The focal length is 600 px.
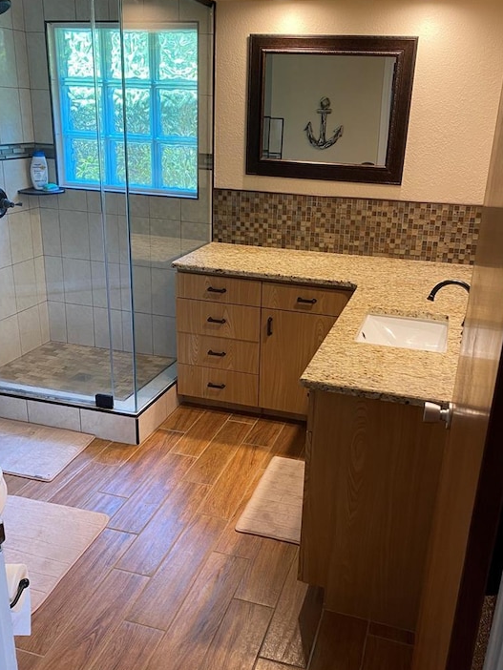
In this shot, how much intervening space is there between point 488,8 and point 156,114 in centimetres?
180

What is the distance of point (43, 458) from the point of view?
3.05 meters

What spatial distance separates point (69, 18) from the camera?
122 inches

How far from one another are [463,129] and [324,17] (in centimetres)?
97

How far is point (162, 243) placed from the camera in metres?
3.48

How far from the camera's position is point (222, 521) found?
103 inches

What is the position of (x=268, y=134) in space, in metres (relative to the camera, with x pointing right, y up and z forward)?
(0.10, 1.18, 3.50)

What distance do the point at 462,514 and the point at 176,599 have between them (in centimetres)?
159

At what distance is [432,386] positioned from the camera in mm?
1876

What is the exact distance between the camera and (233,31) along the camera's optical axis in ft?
11.2

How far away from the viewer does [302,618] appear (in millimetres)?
2128

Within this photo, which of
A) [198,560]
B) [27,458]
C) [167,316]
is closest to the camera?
[198,560]

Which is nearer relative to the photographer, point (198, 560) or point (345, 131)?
point (198, 560)

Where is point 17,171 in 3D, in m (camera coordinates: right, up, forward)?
(-1.38, 0.97, 3.58)

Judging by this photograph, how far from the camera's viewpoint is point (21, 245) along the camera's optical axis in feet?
12.2

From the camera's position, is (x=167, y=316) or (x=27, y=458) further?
(x=167, y=316)

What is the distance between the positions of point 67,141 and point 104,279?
2.71 feet

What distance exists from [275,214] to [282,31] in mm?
1011

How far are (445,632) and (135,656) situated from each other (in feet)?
4.38

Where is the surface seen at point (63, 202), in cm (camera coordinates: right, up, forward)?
(-113, 80, 364)

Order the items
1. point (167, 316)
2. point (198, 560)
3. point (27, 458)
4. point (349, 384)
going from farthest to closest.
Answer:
point (167, 316) → point (27, 458) → point (198, 560) → point (349, 384)

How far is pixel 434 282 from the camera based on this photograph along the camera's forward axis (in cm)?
308

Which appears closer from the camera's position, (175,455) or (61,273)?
(175,455)
